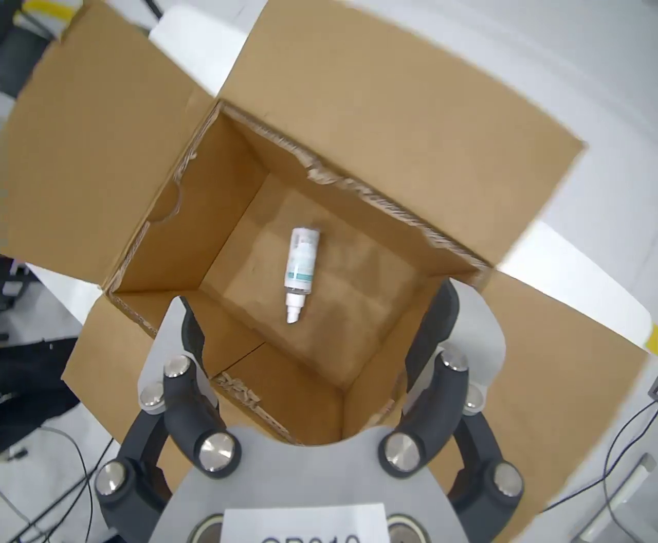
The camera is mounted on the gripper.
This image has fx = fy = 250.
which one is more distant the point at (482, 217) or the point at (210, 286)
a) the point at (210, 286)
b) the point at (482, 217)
a)
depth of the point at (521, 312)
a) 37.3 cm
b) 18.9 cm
b)
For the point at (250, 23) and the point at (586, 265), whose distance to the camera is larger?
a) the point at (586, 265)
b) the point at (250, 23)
b)
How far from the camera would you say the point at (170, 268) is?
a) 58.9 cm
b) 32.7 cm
b)
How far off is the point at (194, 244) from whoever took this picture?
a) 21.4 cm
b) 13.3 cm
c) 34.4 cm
c)
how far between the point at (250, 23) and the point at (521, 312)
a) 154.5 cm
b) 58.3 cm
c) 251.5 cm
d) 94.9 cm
a)
